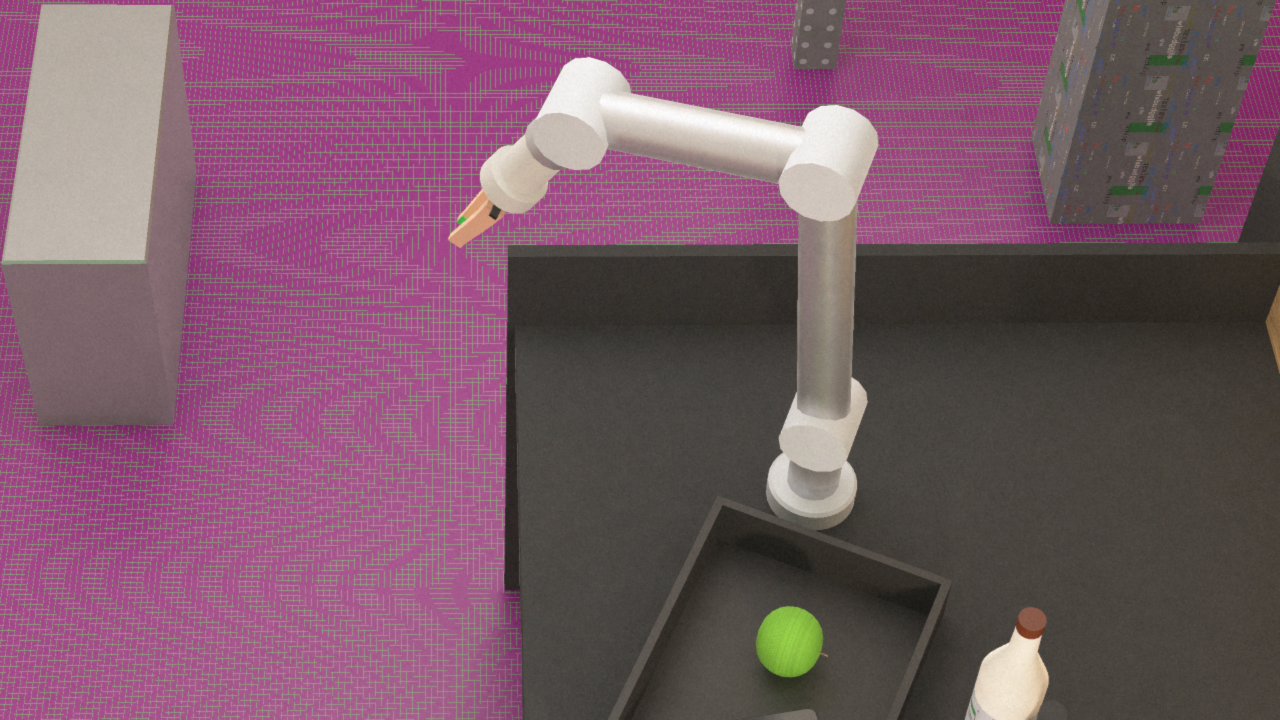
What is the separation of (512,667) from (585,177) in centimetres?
100.3

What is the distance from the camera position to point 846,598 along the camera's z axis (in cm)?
294.2

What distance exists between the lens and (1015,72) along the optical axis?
4.442 metres

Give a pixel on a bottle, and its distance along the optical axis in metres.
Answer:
(1012, 675), 2.629 metres

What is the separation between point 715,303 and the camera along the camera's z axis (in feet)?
10.415

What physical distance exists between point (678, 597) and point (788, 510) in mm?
215

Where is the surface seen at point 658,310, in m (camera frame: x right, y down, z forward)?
(0.024, -0.065, 3.180)

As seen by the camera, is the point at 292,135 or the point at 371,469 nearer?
the point at 371,469

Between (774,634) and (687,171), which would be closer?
(774,634)

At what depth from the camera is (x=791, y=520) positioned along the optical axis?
2998 millimetres

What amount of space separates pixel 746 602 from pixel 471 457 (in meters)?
0.991

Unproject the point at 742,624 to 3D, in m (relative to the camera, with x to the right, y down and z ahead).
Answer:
(0.123, 0.317, 2.911)

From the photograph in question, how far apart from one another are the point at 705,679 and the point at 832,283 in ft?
1.675

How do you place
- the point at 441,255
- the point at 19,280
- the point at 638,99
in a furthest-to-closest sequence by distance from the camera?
1. the point at 441,255
2. the point at 19,280
3. the point at 638,99

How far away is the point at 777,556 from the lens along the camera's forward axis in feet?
9.731

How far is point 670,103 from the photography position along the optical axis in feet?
8.645

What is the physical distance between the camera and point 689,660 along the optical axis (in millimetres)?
2876

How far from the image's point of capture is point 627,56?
441.9 cm
